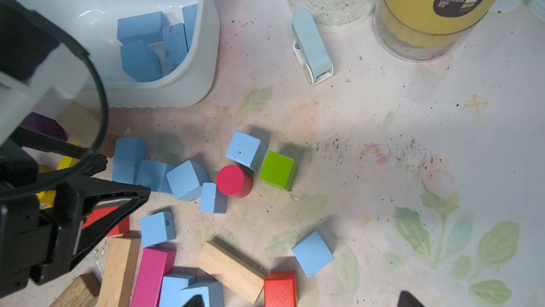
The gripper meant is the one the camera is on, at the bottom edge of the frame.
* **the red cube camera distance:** 20.6 centimeters
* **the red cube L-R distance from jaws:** left by 1.6 centimeters
